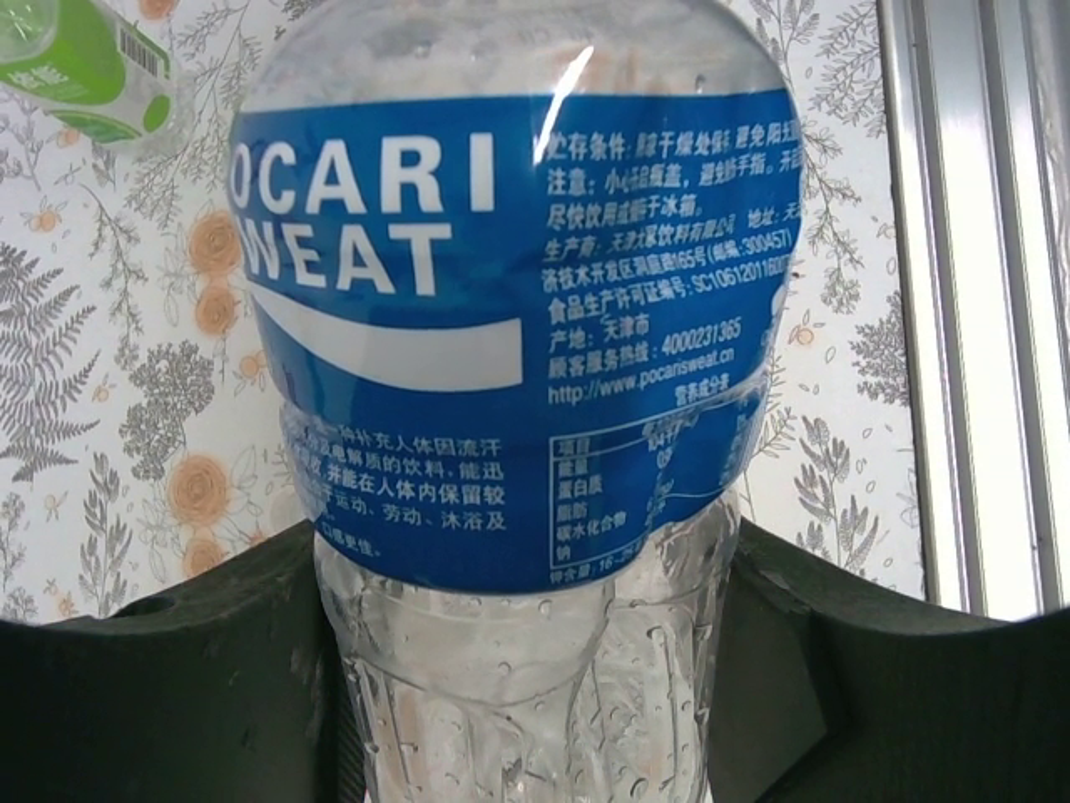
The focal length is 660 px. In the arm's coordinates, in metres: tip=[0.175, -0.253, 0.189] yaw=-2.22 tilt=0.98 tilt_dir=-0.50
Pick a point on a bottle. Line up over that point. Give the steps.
Bottle: at (510, 435)
Going straight down, the gripper lands at: (621, 474)
Error right in the image ≈ 0.018 m, ignoring height (the point only appears left of the landing spot because of the viewpoint)
Error up in the image ≈ 0.008 m
Image right, in the arm's axes = (cos(yaw), sin(yaw)) = (cos(-2.22), sin(-2.22)) = (-0.605, -0.797)
Image up, in the arm's axes = (-sin(yaw), cos(yaw)) = (0.797, -0.605)
Move = error right * image right + error up * image up = 0.018 * (-0.605, -0.797) + 0.008 * (0.797, -0.605) = (-0.005, -0.019) m
Goal = tip + move = (0.175, -0.253) + (-0.005, -0.019) = (0.170, -0.272) m
Distance to move = sqrt((-0.005)^2 + (-0.019)^2) = 0.01965 m
Already lined up (within 0.02 m)? 0.01965 < 0.02, so yes
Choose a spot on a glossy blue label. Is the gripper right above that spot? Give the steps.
Glossy blue label: at (502, 283)
Going straight down, the gripper lands at: (621, 474)
Error right in the image ≈ 0.019 m, ignoring height (the point only appears left of the landing spot because of the viewpoint)
Error up in the image ≈ 0.021 m
Image right, in the arm's axes = (cos(yaw), sin(yaw)) = (cos(-2.22), sin(-2.22)) = (-0.605, -0.797)
Image up, in the arm's axes = (-sin(yaw), cos(yaw)) = (0.797, -0.605)
Move = error right * image right + error up * image up = 0.019 * (-0.605, -0.797) + 0.021 * (0.797, -0.605) = (0.005, -0.028) m
Goal = tip + move = (0.175, -0.253) + (0.005, -0.028) = (0.180, -0.281) m
Distance to move = sqrt(0.005^2 + (-0.028)^2) = 0.028 m
Lined up (within 0.02 m)? 0.028 >= 0.02, so no
